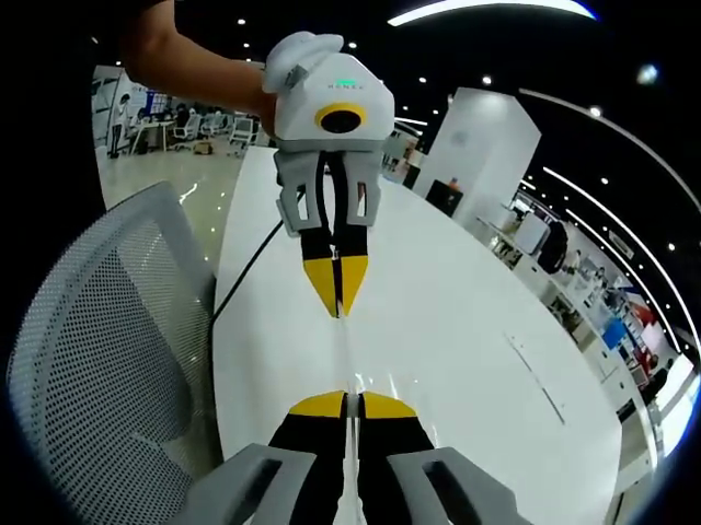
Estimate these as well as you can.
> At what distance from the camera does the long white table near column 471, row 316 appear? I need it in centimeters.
It's about 47.1 centimeters away.
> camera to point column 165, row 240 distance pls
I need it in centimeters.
That's 20.3 centimeters.
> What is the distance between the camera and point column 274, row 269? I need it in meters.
Its depth is about 0.365 meters.
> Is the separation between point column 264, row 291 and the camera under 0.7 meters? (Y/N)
Y
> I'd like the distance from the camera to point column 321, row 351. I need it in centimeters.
It's roughly 27.4 centimeters from the lens.
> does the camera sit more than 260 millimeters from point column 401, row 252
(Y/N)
Y
